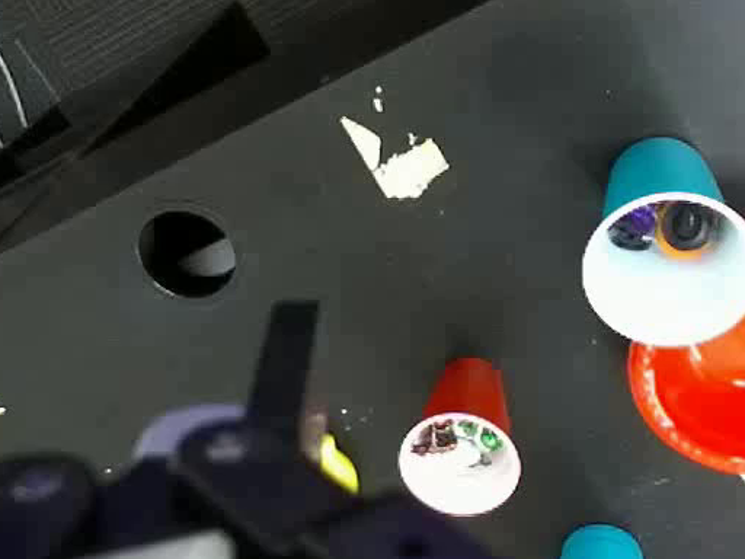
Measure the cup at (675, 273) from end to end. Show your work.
Physical span: about 12.1 cm
Edges: (608, 176), (718, 335)
Span in pixels = sqrt((718 - 608)^2 + (335 - 176)^2) = 193 px
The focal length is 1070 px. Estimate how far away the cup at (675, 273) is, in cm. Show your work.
Distance = focal length * physical span / span in pixels = 1070 * 12.1 / 193 = 67.1 cm
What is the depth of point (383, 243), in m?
0.749
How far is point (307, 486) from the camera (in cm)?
10.8
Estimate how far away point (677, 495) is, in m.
0.825
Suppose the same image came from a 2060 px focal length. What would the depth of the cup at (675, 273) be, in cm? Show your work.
Distance = focal length * physical span / span in pixels = 2060 * 12.1 / 193 = 129.2 cm
